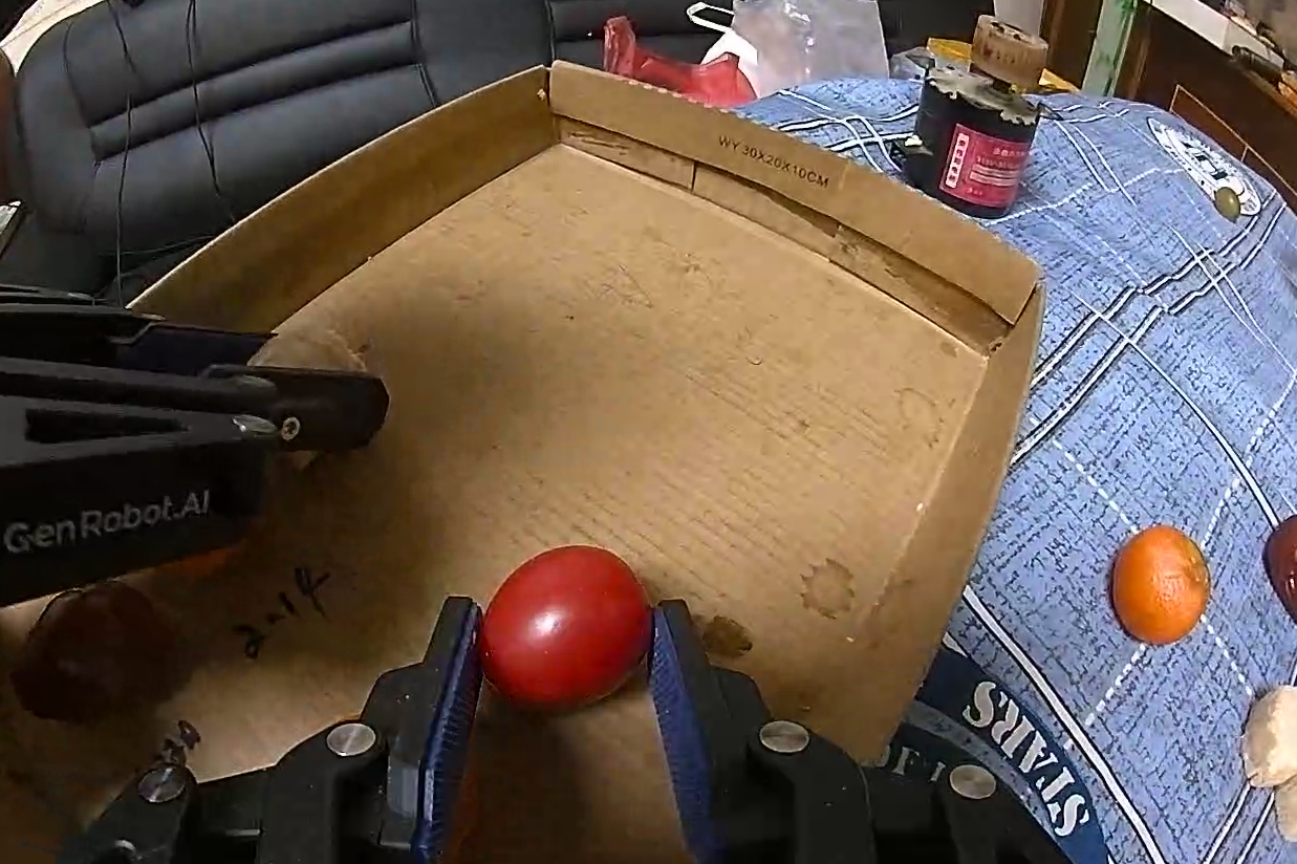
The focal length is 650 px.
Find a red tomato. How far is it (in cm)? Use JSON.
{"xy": [566, 622], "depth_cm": 10.5}
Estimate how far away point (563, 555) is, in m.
0.115
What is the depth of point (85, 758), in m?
0.113
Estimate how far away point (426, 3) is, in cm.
78.4
